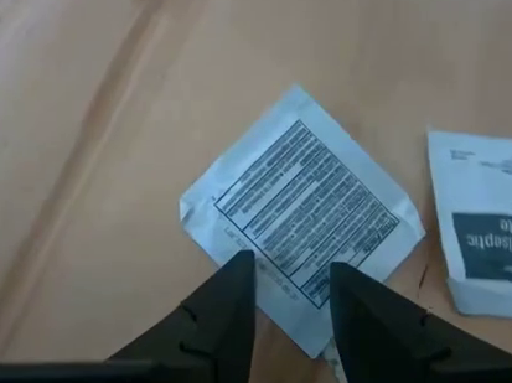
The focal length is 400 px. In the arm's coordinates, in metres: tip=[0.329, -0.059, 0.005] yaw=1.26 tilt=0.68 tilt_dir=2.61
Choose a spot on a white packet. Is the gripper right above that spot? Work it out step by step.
White packet: pixel (505, 180)
Going straight down, the gripper lands at: (291, 278)
Error right in the image ≈ 0.067 m
Error up in the image ≈ 0.030 m
Image right, in the arm's axes = (cos(yaw), sin(yaw)) = (cos(1.26), sin(1.26)) = (0.306, 0.952)
Image up, in the arm's axes = (-sin(yaw), cos(yaw)) = (-0.952, 0.306)
Move = error right × image right + error up × image up = 0.067 × (0.306, 0.952) + 0.030 × (-0.952, 0.306) = (-0.008, 0.073) m
Goal = tip + move = (0.329, -0.059) + (-0.008, 0.073) = (0.321, 0.014) m
Distance to move = √((-0.008)² + 0.073²) = 0.073 m
Lined up (within 0.02 m)? 0.073 ≥ 0.02, so no
